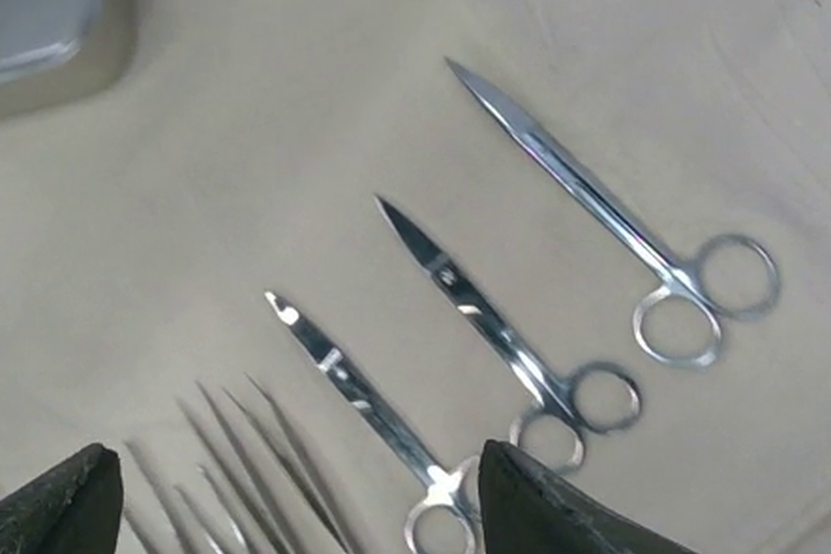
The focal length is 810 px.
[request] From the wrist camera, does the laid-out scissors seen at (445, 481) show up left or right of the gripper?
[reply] right
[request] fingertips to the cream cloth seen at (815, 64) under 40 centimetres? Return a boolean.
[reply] true
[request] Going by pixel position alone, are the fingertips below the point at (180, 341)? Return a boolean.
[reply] true
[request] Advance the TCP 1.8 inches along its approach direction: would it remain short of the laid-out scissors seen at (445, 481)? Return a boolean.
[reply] true
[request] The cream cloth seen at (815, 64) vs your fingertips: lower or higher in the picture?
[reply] higher
